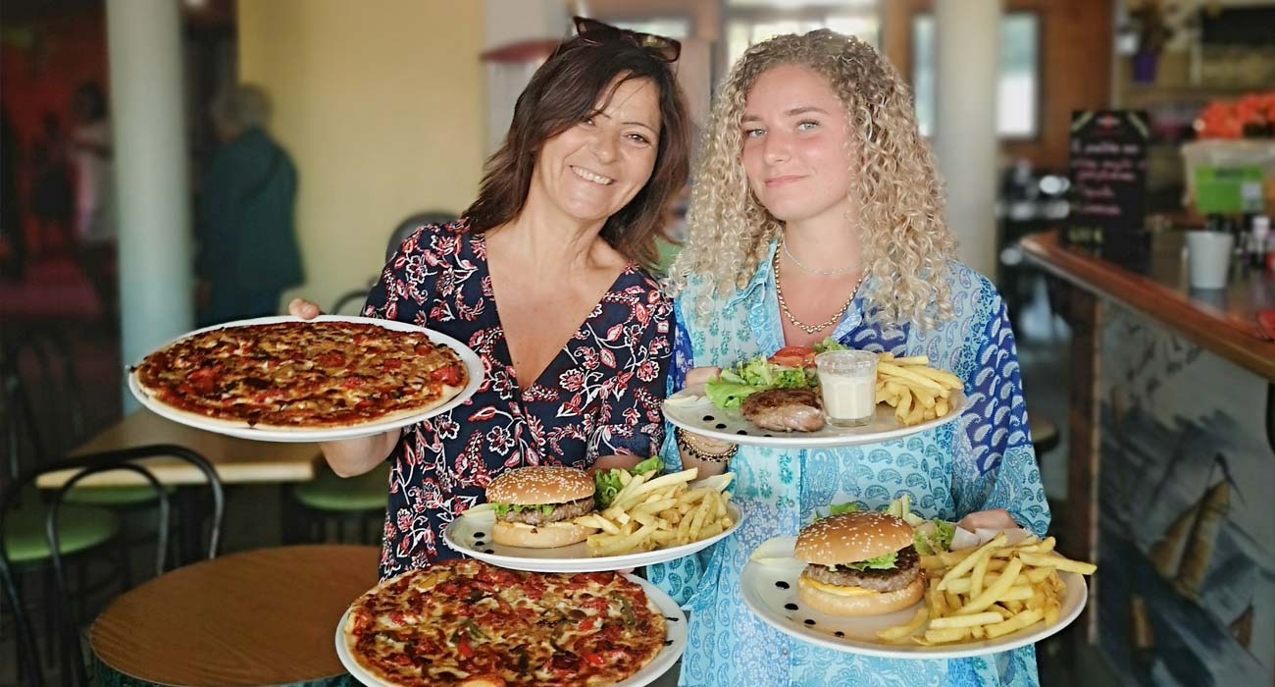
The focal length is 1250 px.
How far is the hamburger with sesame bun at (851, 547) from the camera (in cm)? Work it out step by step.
Edges: (794, 556), (919, 556)
Actual size ≈ 17.8 cm
Size in the image = 919 − 794 = 125 px
Distance = focal length × actual size ÷ size in the image = 1250 × 17.8 ÷ 125 = 178.0 cm
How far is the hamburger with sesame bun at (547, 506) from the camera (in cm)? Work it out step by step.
Edges: (487, 501), (594, 501)
Actual size ≈ 16.5 cm
Size in the image = 594 − 487 = 107 px
Distance = focal length × actual size ÷ size in the image = 1250 × 16.5 ÷ 107 = 192.8 cm
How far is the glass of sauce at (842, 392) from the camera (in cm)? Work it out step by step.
Edges: (846, 349), (846, 426)
Actual size ≈ 11.3 cm
Size in the image = 426 − 349 = 77 px
Distance = focal length × actual size ÷ size in the image = 1250 × 11.3 ÷ 77 = 183.4 cm
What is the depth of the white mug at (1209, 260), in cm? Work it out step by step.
Edges: (1209, 230), (1209, 290)
Actual size ≈ 17.5 cm
Size in the image = 290 − 230 = 60 px
Distance = focal length × actual size ÷ size in the image = 1250 × 17.5 ÷ 60 = 364.6 cm
